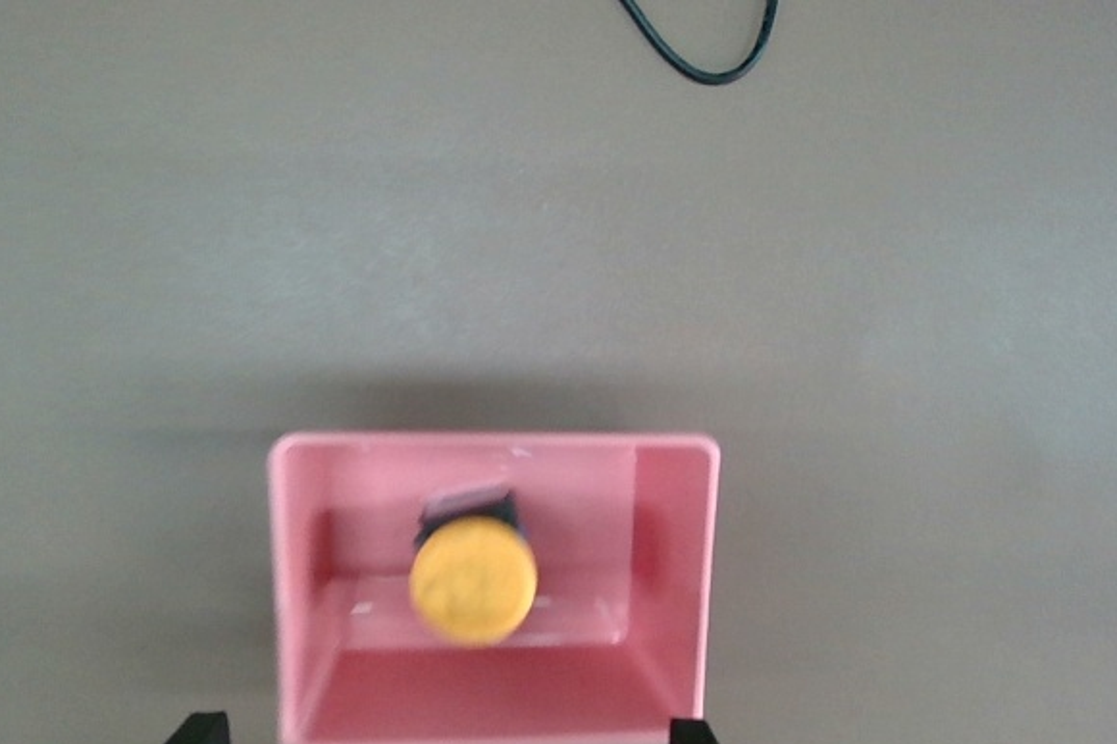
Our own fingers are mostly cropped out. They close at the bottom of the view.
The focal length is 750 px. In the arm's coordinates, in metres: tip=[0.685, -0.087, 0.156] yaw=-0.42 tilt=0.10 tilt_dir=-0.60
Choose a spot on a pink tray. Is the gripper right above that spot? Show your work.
Pink tray: pixel (605, 660)
Spot straight below the gripper: (446, 626)
Error right in the picture ≈ 0.067 m
Error up in the picture ≈ -0.041 m
Picture right, in the arm's axes = (cos(yaw), sin(yaw)) = (cos(-0.42), sin(-0.42)) = (0.913, -0.408)
Picture up, in the arm's axes = (-sin(yaw), cos(yaw)) = (0.408, 0.913)
Move = error right * picture right + error up * picture up = 0.067 * (0.913, -0.408) + (-0.041) * (0.408, 0.913) = (0.044, -0.065) m
Goal = tip + move = (0.685, -0.087) + (0.044, -0.065) = (0.729, -0.152) m
Length of the move = sqrt(0.044^2 + (-0.065)^2) = 0.078 m
Lined up (within 0.02 m)? 0.078 >= 0.02, so no
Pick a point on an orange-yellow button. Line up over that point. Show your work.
Orange-yellow button: pixel (472, 573)
Spot straight below the gripper: (446, 626)
Error right in the picture ≈ 0.008 m
Error up in the picture ≈ 0.017 m
Picture right, in the arm's axes = (cos(yaw), sin(yaw)) = (cos(-0.42), sin(-0.42)) = (0.913, -0.408)
Picture up, in the arm's axes = (-sin(yaw), cos(yaw)) = (0.408, 0.913)
Move = error right * picture right + error up * picture up = 0.008 * (0.913, -0.408) + 0.017 * (0.408, 0.913) = (0.014, 0.012) m
Goal = tip + move = (0.685, -0.087) + (0.014, 0.012) = (0.699, -0.075) m
Length of the move = sqrt(0.014^2 + 0.012^2) = 0.018 m
Lined up before moving (within 0.02 m)? 0.018 < 0.02, so yes
